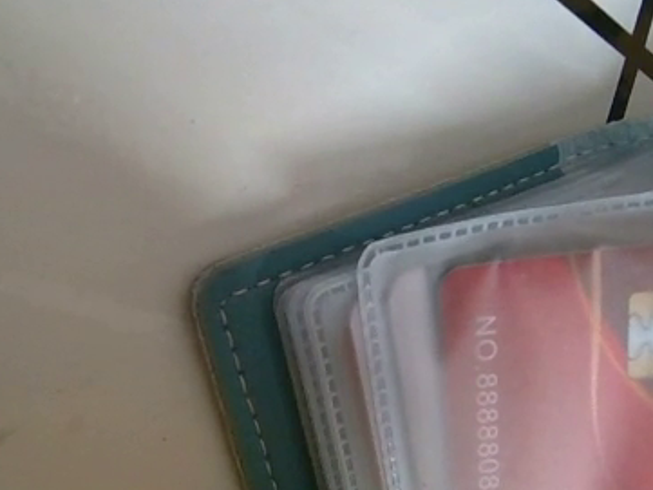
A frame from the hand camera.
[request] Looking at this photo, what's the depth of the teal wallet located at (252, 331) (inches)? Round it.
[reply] 3
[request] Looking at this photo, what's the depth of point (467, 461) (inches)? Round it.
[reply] 3
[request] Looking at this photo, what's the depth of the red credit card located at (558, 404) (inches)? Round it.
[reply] 3
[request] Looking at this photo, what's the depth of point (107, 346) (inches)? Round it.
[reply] 3
